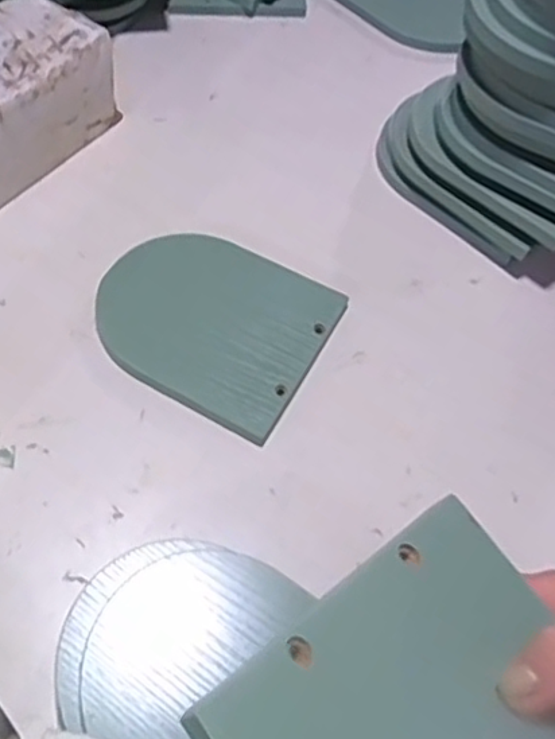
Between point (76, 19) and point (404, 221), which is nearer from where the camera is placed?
point (76, 19)

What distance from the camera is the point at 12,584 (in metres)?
0.453

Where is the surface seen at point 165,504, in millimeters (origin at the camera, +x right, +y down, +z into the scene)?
(-78, 91, 501)

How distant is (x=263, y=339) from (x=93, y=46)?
28.4 centimetres

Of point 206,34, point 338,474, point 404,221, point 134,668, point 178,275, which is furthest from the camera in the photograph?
point 206,34

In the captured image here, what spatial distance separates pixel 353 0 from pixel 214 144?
0.868 ft

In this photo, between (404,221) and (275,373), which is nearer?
(275,373)

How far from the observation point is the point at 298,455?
0.530 metres

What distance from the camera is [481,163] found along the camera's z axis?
0.601 meters

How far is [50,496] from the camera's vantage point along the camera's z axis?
48.9 centimetres

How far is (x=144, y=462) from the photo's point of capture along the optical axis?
0.514m

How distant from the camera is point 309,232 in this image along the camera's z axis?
0.653m

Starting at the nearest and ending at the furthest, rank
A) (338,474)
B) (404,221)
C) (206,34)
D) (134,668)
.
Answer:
(134,668), (338,474), (404,221), (206,34)

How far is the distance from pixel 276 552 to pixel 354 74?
0.509 metres

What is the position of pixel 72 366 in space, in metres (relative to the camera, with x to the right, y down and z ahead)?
(-0.154, -0.002, 0.541)

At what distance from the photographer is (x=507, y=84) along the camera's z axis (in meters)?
0.543

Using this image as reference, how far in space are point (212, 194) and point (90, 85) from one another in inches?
5.46

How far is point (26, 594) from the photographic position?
451 millimetres

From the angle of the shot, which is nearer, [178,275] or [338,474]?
[338,474]

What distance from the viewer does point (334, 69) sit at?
2.545ft

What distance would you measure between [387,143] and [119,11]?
0.300 m

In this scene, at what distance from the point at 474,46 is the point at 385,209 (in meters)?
0.169

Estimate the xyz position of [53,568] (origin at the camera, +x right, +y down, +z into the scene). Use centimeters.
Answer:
(-14.3, 12.7, 46.2)
